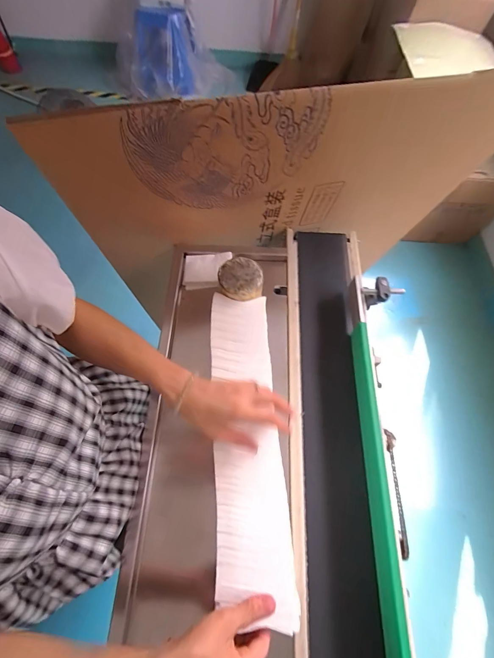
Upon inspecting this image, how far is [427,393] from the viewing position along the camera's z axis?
66.17 inches

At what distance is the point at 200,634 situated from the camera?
31.8 cm

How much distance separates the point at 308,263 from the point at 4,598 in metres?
0.710

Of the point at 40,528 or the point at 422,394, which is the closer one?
the point at 40,528

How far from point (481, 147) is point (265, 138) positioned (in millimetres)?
448

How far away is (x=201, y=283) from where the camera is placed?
629 mm

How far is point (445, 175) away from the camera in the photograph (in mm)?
620

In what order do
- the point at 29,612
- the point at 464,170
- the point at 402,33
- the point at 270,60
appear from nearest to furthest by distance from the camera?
1. the point at 29,612
2. the point at 464,170
3. the point at 402,33
4. the point at 270,60

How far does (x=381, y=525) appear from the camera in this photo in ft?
1.485

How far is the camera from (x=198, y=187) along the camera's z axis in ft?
1.658

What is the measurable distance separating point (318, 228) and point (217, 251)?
26.1cm

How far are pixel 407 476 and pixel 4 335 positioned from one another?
6.402ft

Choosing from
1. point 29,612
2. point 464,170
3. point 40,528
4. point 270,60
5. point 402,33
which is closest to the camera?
point 40,528

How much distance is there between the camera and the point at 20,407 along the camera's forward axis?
0.237 m

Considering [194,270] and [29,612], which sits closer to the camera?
[29,612]

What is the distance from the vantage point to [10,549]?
0.742 feet

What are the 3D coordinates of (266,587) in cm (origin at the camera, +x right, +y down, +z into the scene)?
(2.4, 32.4, 37.0)

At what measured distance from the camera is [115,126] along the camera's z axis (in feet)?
1.491

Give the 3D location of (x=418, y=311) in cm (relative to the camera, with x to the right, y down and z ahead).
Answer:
(95.3, -10.0, 164.6)

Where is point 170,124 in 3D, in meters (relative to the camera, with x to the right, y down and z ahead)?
(-0.099, -0.267, 0.386)

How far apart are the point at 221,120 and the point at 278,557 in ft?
1.899

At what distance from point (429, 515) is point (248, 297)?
5.451 feet
